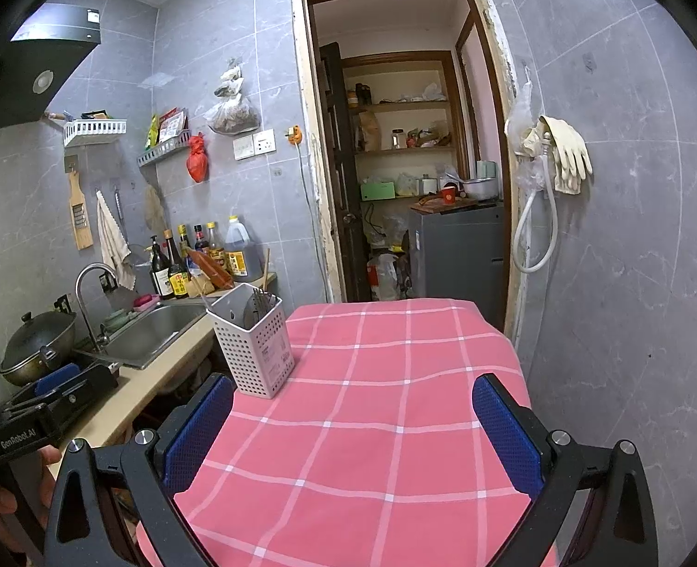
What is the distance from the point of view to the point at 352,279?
73.81 inches

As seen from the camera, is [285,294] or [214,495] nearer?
[214,495]

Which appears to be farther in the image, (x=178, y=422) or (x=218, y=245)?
(x=218, y=245)

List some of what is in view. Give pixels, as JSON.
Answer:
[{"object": "wall tiles", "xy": [626, 260]}]

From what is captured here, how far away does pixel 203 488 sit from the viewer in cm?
25.1

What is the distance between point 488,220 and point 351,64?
62.96 inches

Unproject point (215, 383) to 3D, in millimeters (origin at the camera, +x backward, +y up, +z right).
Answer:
(-95, -37, -50)

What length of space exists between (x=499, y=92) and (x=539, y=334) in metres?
0.95

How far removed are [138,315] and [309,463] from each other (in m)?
0.93

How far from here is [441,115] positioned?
6.261 ft

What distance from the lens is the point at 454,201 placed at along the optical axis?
129.5 centimetres

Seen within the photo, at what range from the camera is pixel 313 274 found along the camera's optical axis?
1.08 meters

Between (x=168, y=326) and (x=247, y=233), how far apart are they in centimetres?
47.5

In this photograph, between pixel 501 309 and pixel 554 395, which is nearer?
pixel 554 395

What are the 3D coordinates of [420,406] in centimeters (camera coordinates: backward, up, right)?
(-37.3, -17.4, 10.3)

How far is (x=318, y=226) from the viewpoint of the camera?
39.79 inches

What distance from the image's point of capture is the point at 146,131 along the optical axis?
0.91m

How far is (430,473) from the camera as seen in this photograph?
0.864 ft
